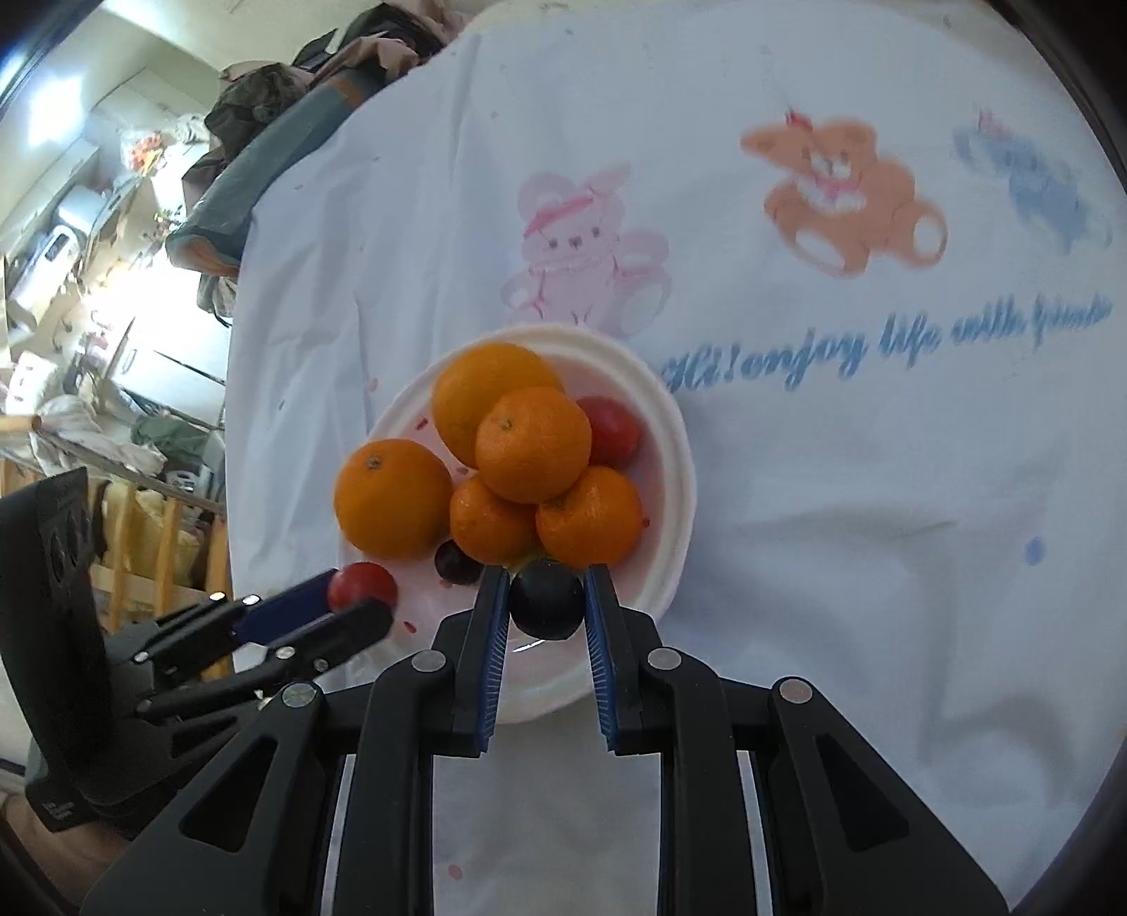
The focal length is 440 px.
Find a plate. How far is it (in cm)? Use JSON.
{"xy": [673, 450], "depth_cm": 16.5}
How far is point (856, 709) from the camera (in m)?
0.106
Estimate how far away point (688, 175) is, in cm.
20.8
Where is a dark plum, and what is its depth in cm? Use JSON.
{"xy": [546, 599], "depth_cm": 11.6}
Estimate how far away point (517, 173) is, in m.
0.286
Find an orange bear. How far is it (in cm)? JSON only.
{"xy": [842, 192], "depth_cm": 15.4}
